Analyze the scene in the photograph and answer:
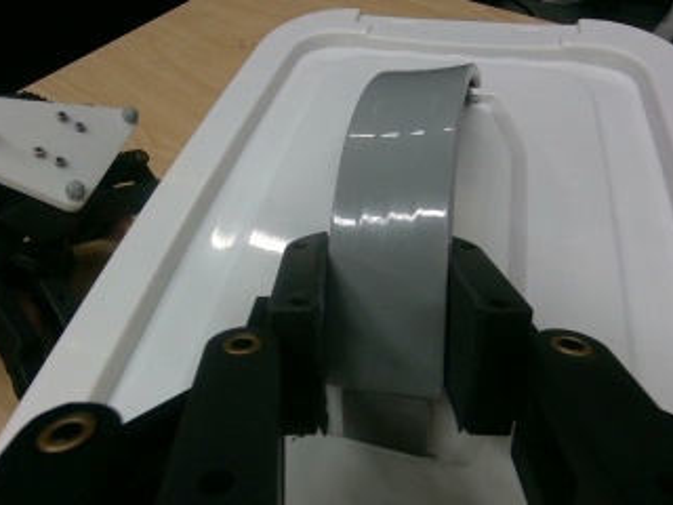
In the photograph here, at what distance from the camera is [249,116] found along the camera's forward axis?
17.8 cm

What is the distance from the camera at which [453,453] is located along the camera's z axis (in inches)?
3.75

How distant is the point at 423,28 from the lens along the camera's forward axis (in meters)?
0.211

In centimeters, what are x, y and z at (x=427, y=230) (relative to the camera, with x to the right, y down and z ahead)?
(1.8, -0.4, 9.0)

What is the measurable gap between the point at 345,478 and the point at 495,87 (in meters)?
0.165

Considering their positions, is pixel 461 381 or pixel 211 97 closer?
pixel 461 381

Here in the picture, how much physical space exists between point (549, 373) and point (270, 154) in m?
0.132

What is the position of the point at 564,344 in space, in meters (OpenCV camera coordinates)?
(0.036, 0.014, 0.071)

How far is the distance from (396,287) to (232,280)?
5.3cm

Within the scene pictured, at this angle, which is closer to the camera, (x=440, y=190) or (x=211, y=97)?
(x=440, y=190)

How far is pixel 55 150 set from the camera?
171mm

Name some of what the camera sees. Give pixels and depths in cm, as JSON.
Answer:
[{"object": "grey handle", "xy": [398, 211], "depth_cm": 9.3}, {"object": "lid", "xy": [573, 211], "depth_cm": 14.7}]

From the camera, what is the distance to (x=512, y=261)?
13.0 cm

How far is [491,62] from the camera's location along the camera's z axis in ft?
0.663

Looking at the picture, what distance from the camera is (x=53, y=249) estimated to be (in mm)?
202

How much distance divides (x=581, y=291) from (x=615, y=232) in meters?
0.030

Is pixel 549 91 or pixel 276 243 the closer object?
pixel 276 243

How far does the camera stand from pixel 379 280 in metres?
0.091
